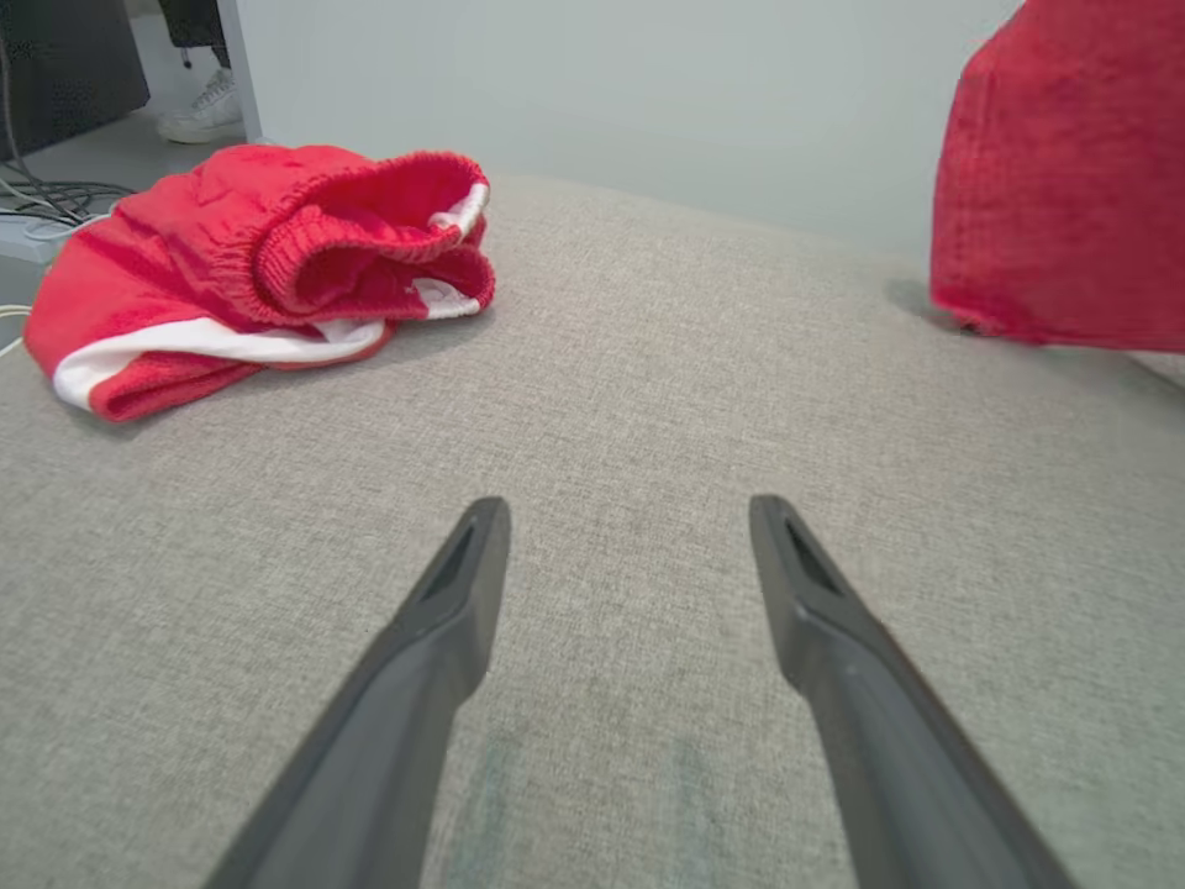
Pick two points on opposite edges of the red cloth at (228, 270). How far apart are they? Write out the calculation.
True size ≈ 16.8 cm
Edges: (26, 324), (483, 203)
Size in the image = √((483 - 26)² + (324 - 203)²) = 473 px
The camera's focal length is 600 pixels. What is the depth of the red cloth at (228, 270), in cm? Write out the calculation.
Distance from the camera = focal length · true size / size in the image = 600 · 16.8 / 473 = 21.3 cm
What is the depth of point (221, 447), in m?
0.196
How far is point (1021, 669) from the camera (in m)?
0.173
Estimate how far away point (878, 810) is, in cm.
6.1
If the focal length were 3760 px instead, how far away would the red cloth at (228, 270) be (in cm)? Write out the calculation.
Distance from the camera = focal length · true size / size in the image = 3760 · 16.8 / 473 = 133.5 cm
